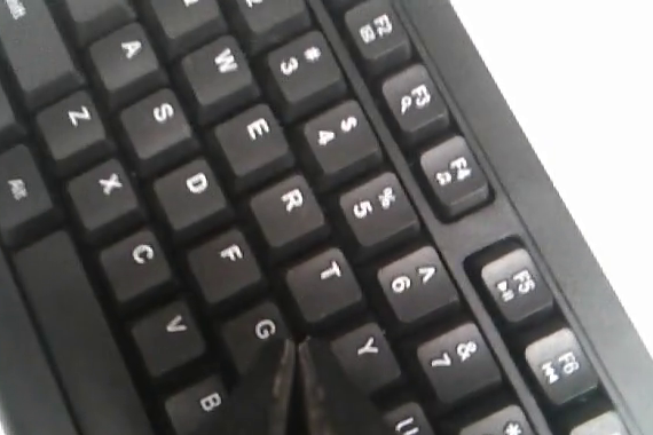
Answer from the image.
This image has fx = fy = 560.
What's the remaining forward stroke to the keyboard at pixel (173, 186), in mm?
32 millimeters

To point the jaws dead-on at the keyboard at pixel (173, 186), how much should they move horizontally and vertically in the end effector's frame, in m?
left by 0.03 meters and up by 0.04 meters

